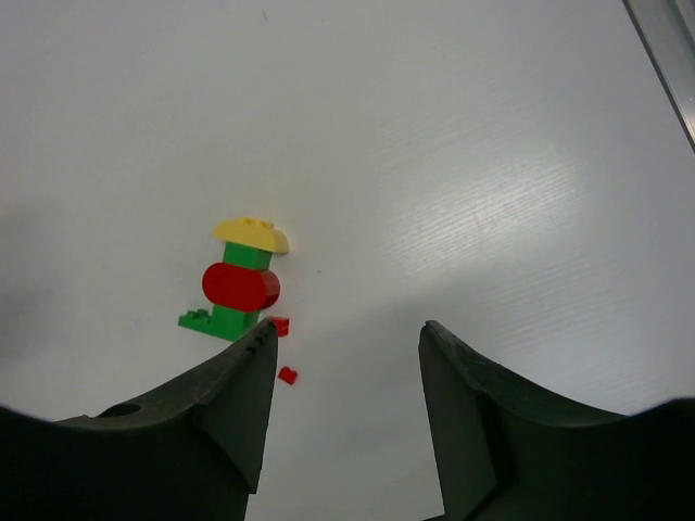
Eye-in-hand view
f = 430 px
the spot at pixel column 121, row 304 depth value: 43 cm
3D distance between the spot at pixel column 488, row 39 and the spot at pixel column 510, row 312: 22 cm
proximity winner the spot at pixel column 458, row 385 vs the spot at pixel column 510, row 312: the spot at pixel column 458, row 385
Distance (the spot at pixel column 609, row 297, the spot at pixel column 201, row 78): 41 cm
further back: the spot at pixel column 488, row 39 or the spot at pixel column 201, row 78: the spot at pixel column 201, row 78
the spot at pixel column 355, row 230 to the spot at pixel column 458, row 385 dist: 28 cm
the spot at pixel column 355, row 230 depth estimate: 37 cm
